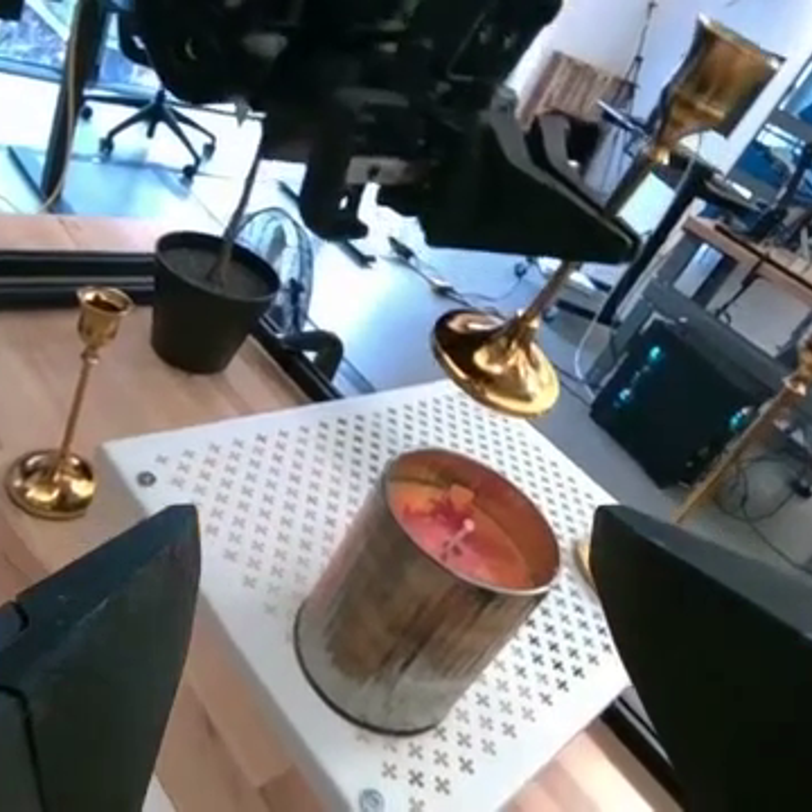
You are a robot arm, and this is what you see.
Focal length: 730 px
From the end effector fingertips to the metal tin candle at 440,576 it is 14.4cm.
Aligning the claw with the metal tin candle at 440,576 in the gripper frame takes 2.2cm to the right and 8.5cm down.
